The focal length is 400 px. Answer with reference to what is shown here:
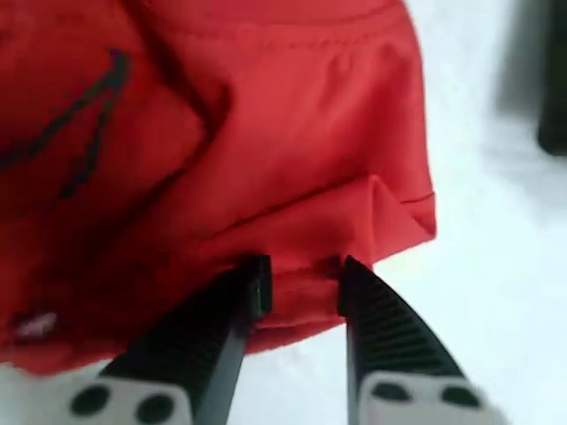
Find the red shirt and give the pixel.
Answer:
(292,150)

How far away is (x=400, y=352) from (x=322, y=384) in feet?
0.302

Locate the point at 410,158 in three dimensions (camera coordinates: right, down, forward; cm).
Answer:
(3.3, -1.5, 11.0)

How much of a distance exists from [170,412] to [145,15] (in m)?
0.088

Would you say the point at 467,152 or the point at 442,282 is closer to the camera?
the point at 467,152

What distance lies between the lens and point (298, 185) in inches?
4.73

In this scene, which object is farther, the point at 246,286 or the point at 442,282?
the point at 442,282

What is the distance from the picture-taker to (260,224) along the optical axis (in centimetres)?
12.5

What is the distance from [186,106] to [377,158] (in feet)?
0.181

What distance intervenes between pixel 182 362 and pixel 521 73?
0.368 ft

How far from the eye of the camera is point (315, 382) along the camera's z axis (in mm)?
169

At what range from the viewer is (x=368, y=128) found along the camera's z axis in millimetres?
110

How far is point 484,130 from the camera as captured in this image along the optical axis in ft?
0.378

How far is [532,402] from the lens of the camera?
0.170 metres

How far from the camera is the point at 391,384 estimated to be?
3.07 inches

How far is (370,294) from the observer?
11.0 centimetres

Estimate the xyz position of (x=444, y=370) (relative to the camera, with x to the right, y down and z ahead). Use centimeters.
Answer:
(3.1, 3.2, 8.2)

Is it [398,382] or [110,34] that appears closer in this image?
[398,382]
